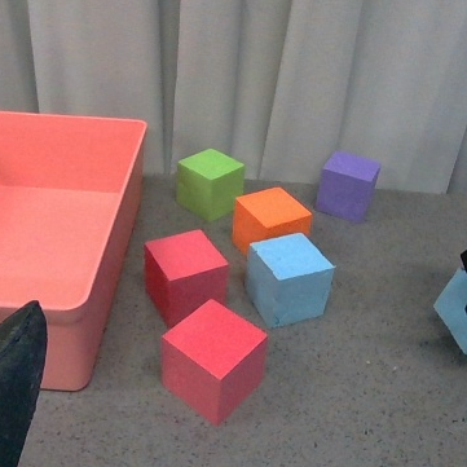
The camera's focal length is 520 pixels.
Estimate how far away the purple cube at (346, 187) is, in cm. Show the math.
Real size ≈ 8.1 cm
Edge pixels: (338, 217), (355, 156)
Apparent size = √((355 - 338)² + (217 - 156)²) = 63 px
Depth = focal length · real size / apparent size = 520 · 8.1 / 63 = 66.9 cm
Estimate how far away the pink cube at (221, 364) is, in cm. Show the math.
Real size ≈ 8.4 cm
Edge pixels: (173, 327), (254, 390)
Apparent size = √((254 - 173)² + (390 - 327)²) = 103 px
Depth = focal length · real size / apparent size = 520 · 8.4 / 103 = 42.4 cm
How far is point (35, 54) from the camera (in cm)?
64.8
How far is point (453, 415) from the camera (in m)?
0.417
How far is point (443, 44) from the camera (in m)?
0.612
